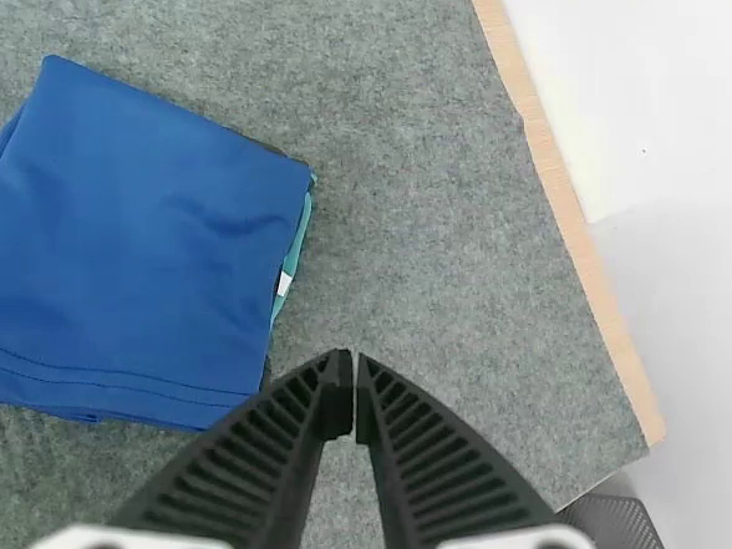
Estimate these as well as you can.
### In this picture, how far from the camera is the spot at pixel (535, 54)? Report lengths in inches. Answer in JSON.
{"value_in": 19.3}

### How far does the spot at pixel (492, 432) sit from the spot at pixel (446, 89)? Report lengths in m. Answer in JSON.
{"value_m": 0.272}

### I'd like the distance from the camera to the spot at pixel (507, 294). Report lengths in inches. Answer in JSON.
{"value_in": 17.1}

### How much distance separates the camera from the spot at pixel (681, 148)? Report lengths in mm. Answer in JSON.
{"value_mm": 409}

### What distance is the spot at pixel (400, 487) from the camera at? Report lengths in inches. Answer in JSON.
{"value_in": 3.6}

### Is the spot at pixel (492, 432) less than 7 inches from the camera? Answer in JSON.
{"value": false}

